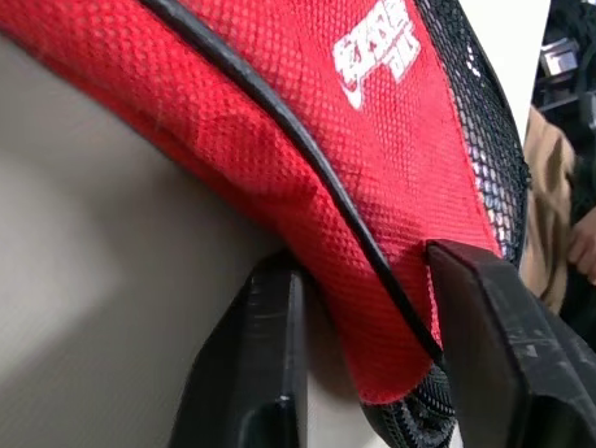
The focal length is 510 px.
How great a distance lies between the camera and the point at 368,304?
0.086m

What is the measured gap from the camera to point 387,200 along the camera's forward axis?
8.7 centimetres

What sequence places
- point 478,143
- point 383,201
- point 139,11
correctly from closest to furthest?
point 139,11, point 383,201, point 478,143

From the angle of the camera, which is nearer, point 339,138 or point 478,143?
point 339,138

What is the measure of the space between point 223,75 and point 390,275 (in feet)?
0.133

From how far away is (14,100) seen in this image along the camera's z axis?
0.071 metres

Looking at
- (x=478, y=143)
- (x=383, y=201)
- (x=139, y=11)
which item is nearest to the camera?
(x=139, y=11)

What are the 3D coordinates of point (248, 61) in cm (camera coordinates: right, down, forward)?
(-0.7, -2.3, 7.1)

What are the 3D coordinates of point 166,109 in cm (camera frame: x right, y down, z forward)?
(-1.8, -1.6, 7.0)

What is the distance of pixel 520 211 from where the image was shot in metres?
0.207

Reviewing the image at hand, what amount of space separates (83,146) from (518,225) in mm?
175

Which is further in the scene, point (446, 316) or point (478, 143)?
point (478, 143)

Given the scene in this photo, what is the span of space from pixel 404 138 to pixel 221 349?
7.8 cm

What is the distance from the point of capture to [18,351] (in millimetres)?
71

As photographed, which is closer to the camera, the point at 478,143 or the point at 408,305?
the point at 408,305

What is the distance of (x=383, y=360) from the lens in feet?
0.308

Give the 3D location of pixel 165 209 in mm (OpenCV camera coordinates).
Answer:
(-22, -2, 88)

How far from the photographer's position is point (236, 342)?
2.67 inches

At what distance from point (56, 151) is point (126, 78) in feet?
0.057

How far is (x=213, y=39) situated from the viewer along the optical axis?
67mm

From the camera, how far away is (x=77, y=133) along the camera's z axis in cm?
7.7

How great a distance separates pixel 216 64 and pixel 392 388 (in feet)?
0.219

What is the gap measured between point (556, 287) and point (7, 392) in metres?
0.827
